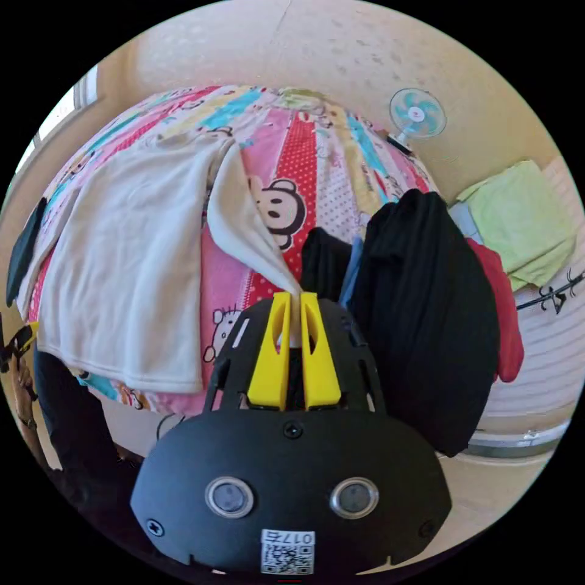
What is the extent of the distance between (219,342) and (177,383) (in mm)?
99

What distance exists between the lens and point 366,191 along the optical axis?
0.49 m

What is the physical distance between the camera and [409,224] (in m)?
0.21

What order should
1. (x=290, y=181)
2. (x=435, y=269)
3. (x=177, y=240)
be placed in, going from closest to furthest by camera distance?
(x=435, y=269) → (x=177, y=240) → (x=290, y=181)

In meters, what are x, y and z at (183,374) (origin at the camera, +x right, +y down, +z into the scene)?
(-0.173, 0.122, 0.224)

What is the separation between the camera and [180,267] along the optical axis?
0.896 ft

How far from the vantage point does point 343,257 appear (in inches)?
11.88

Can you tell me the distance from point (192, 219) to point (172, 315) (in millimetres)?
205

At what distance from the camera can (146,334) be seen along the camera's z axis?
220mm

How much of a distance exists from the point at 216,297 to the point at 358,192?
0.52 metres

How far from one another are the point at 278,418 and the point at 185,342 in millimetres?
261

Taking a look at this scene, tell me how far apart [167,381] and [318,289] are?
28.9cm

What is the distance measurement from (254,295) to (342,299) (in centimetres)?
15.4

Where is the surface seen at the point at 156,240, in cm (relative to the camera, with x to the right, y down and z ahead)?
(-28.5, -11.9, 28.0)

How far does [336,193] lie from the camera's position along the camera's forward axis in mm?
445

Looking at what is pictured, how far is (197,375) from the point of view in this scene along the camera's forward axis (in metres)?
0.23

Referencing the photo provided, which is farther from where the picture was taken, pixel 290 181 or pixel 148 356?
pixel 290 181

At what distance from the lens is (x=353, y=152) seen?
57.6 cm

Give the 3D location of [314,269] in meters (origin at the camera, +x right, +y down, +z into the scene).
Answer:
(0.037, -0.048, 0.291)

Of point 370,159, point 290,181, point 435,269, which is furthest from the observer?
point 370,159

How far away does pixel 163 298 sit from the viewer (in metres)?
0.25

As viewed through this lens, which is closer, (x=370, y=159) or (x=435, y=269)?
(x=435, y=269)

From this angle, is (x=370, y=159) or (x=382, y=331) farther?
(x=370, y=159)
